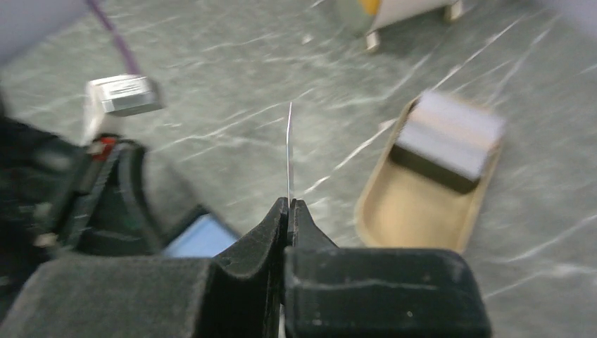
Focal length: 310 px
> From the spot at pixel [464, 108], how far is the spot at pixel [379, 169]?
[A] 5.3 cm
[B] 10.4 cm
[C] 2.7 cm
[B]
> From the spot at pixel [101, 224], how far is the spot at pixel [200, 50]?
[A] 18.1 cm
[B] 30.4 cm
[B]
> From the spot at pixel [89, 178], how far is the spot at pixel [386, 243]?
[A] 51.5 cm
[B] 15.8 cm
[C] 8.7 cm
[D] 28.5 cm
[D]
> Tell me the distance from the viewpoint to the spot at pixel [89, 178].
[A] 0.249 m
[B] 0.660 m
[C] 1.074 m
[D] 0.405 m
[A]
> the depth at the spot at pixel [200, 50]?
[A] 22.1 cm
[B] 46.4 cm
[B]
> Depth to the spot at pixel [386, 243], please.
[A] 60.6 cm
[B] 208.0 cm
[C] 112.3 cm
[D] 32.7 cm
[D]
